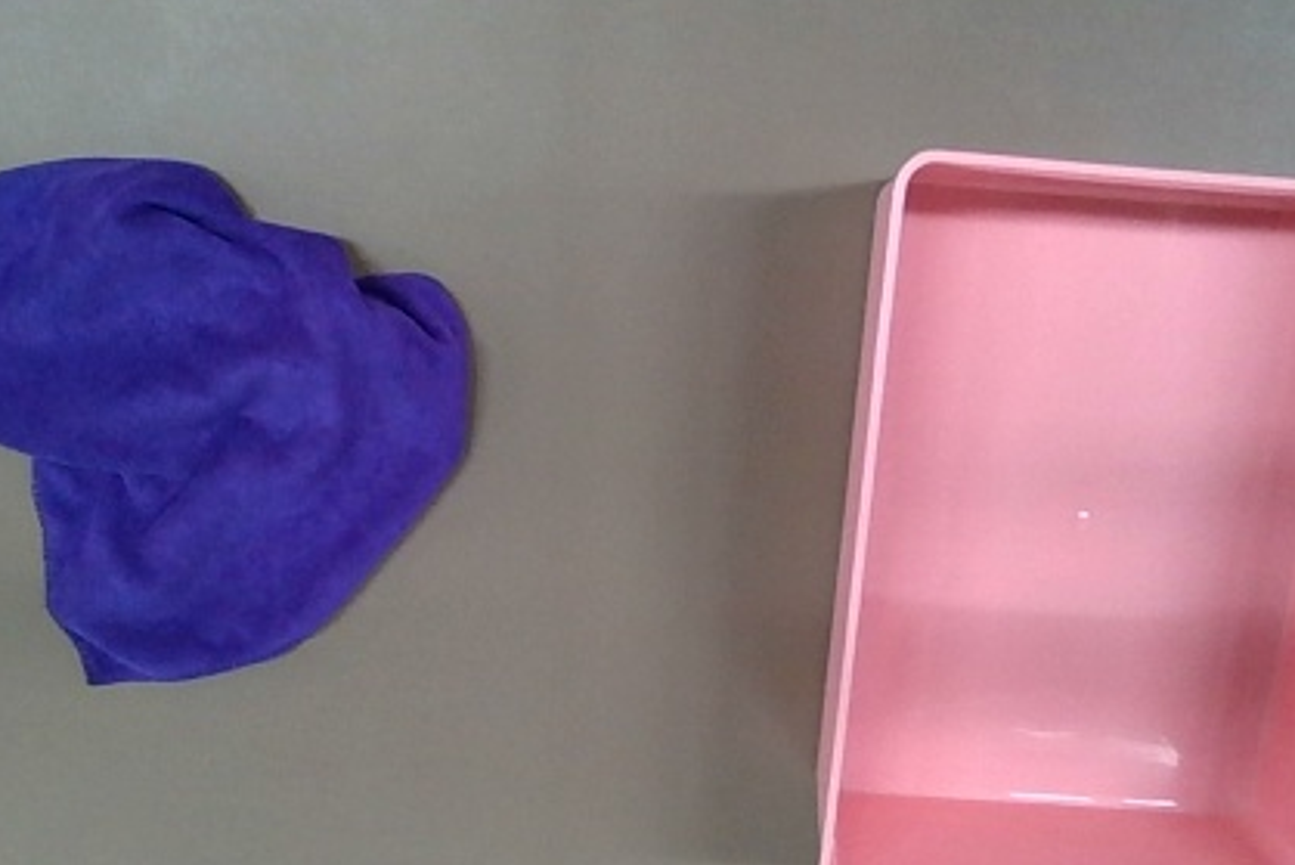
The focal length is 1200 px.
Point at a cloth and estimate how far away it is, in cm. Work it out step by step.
Pixel: (184, 413)
Edge pixels: (188, 165), (188, 677)
Span in pixels = 677 - 165 = 512 px
Actual span: about 24.8 cm
Depth = focal length * actual span / span in pixels = 1200 * 24.8 / 512 = 58.1 cm
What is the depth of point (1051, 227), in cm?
53.8
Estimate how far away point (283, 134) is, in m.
0.536
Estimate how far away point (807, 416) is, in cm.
56.2
